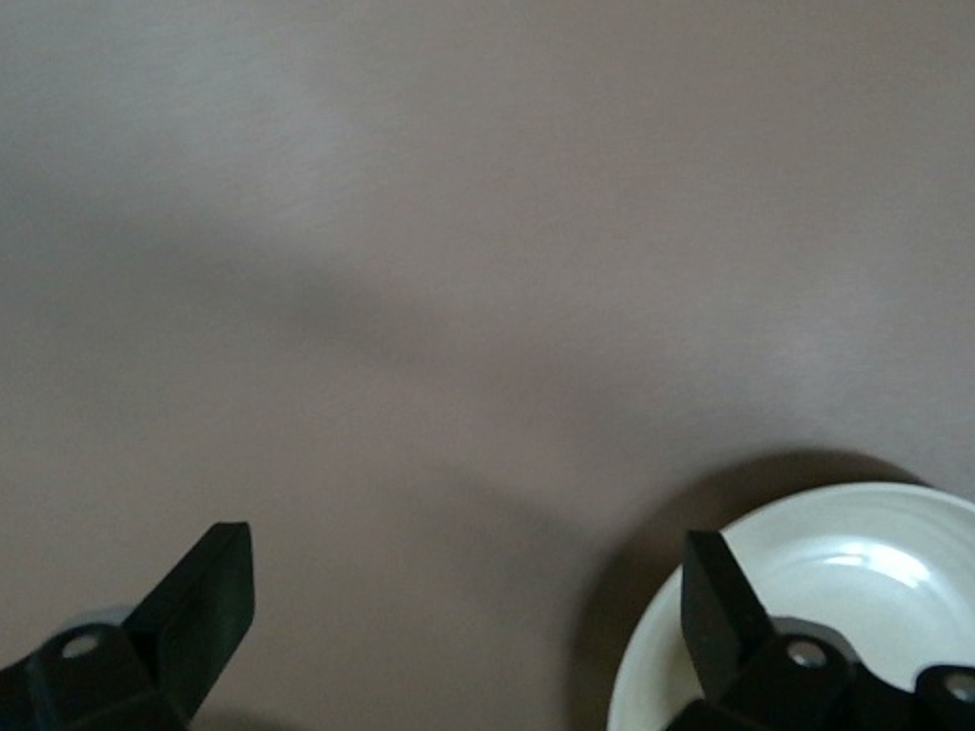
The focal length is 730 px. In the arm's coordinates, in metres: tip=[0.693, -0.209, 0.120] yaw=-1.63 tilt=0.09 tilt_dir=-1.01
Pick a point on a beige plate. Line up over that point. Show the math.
Beige plate: pixel (934, 581)
Where the gripper would land: (466, 434)
Gap right in the picture ≈ 0.188 m
Gap up in the picture ≈ -0.066 m
Picture right, in the arm's axes = (cos(yaw), sin(yaw)) = (cos(-1.63), sin(-1.63)) = (-0.059, -0.998)
Picture up, in the arm's axes = (-sin(yaw), cos(yaw)) = (0.998, -0.059)
Move = gap right × picture right + gap up × picture up = 0.188 × (-0.059, -0.998) + (-0.066) × (0.998, -0.059) = (-0.077, -0.184) m
Target = tip + move = (0.693, -0.209) + (-0.077, -0.184) = (0.616, -0.393) m
Length of the move = √((-0.077)² + (-0.184)²) = 0.199 m
Already lined up (within 0.02 m)? 0.199 ≥ 0.02, so no
